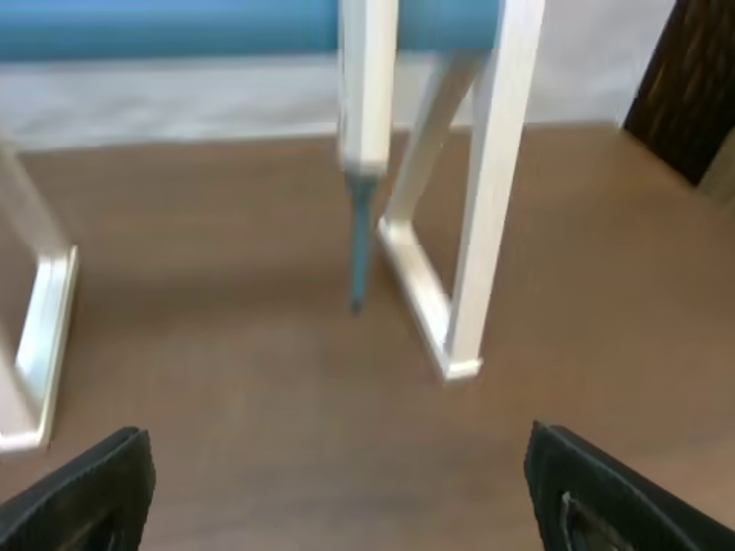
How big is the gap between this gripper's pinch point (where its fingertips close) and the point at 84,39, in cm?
20.0

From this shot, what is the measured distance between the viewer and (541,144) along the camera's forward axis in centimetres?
62.0

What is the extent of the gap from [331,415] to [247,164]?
30.8 centimetres

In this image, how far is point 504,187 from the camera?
0.975 feet

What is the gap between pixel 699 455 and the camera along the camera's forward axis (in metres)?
0.346

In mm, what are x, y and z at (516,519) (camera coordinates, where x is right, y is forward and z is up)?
(89, 302, -146)

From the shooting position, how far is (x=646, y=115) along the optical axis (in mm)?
688

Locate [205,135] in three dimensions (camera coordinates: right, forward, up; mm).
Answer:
(-182, 557, 158)

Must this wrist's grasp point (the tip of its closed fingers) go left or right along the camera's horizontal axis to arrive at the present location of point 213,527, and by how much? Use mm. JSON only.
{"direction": "left", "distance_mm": 83}

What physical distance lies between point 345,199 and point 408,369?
0.206m

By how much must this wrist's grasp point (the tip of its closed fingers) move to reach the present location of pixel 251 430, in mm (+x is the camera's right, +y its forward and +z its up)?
(-71, 224, -70)

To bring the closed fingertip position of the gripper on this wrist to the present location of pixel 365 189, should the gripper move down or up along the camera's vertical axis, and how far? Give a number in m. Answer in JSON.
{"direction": "up", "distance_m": 0.074}

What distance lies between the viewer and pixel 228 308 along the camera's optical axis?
393 mm

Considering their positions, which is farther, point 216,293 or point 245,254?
point 245,254

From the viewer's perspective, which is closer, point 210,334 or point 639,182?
point 210,334

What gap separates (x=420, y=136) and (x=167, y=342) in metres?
0.238

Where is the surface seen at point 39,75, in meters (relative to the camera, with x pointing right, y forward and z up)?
(-0.319, 0.468, 0.194)

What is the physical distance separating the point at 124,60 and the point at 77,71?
33.7 centimetres

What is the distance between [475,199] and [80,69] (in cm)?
41.9

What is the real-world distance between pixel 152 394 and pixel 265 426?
0.082 meters

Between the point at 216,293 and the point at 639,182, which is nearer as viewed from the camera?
the point at 216,293

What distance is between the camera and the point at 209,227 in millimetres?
458

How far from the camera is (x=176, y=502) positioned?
286 mm

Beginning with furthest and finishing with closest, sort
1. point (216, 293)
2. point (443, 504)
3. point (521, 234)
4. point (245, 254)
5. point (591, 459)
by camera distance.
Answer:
point (521, 234) → point (245, 254) → point (216, 293) → point (443, 504) → point (591, 459)

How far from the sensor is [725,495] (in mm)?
327

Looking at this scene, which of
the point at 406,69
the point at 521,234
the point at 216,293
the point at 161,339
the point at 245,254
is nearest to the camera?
the point at 161,339

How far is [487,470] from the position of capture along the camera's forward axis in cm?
32.2
